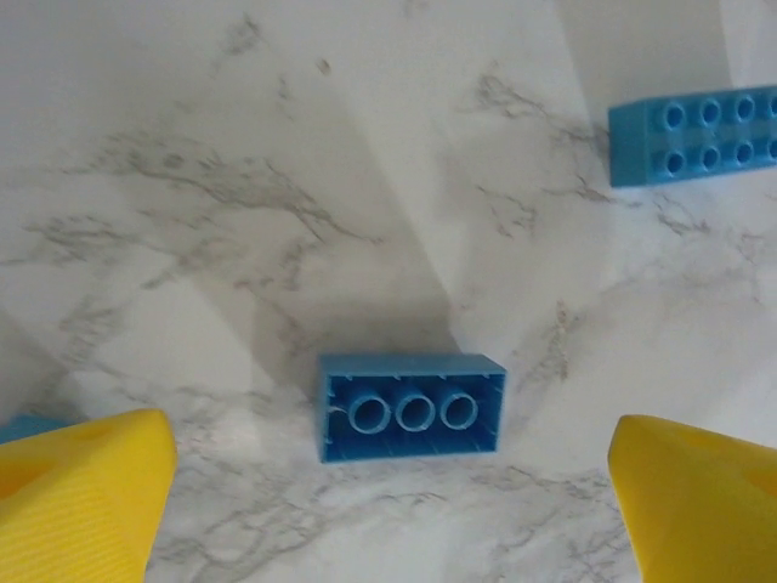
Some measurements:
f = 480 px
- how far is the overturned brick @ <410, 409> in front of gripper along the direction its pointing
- About 0.055 m, forward only.
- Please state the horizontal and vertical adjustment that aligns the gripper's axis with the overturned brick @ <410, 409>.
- Go 0.006 m to the right and 0.045 m down.
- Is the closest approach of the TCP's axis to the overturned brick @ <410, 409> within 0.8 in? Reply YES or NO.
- NO.
